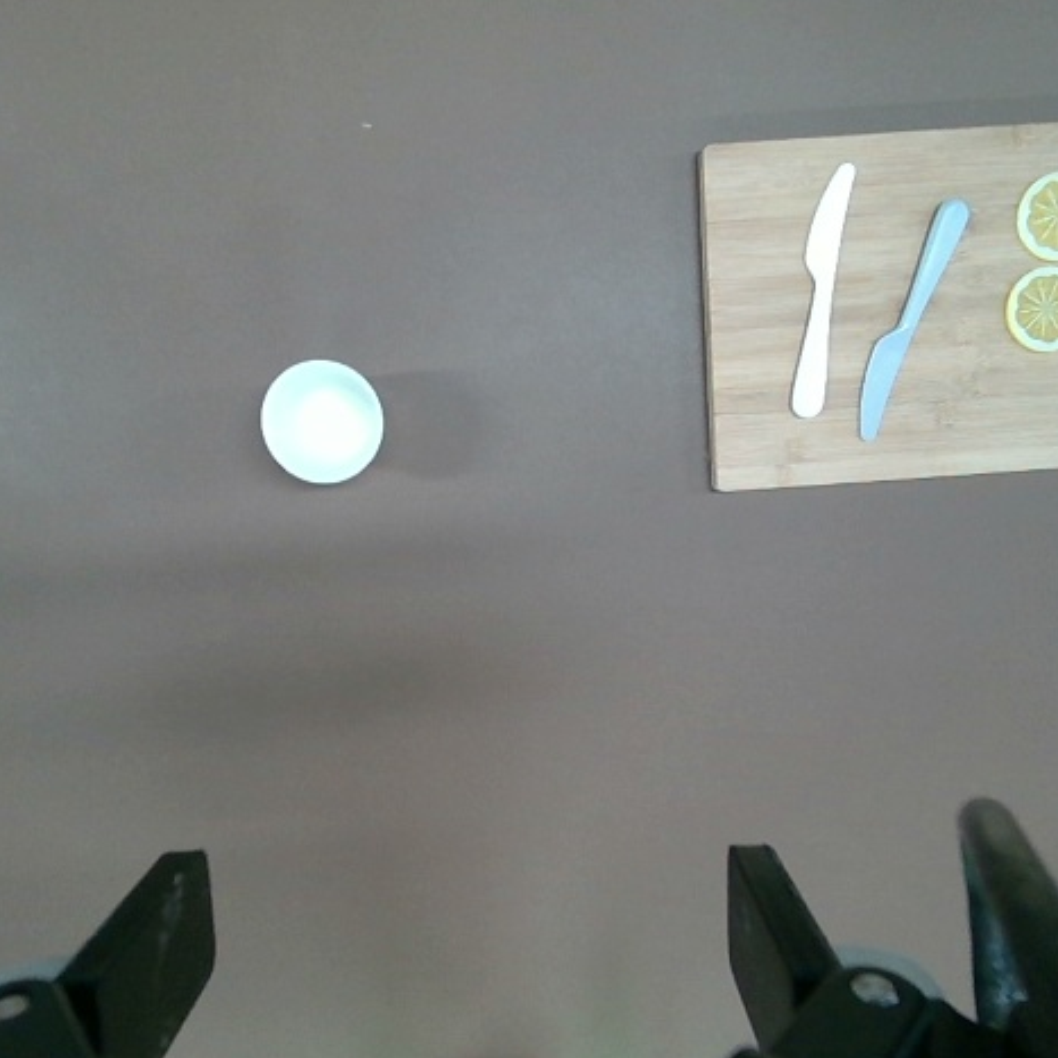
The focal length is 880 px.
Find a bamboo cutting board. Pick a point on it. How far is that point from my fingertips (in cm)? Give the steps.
Where the fingertips would meet: pixel (468, 859), depth ~ 16.4 cm
Bamboo cutting board: pixel (977, 406), depth ~ 62.9 cm
Ahead = object depth - fingertip depth = 62.9 - 16.4 = 46.5 cm
Right of the fingertips ~ 33.6 cm
Down from the fingertips ~ -15.6 cm
Distance = sqrt(ahead**2 + right**2 + down**2) = sqrt(46.5**2 + 33.6**2 + (-15.6)**2) = 59.5 cm
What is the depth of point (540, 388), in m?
0.631
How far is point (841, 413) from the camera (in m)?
0.625
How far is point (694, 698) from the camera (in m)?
0.666
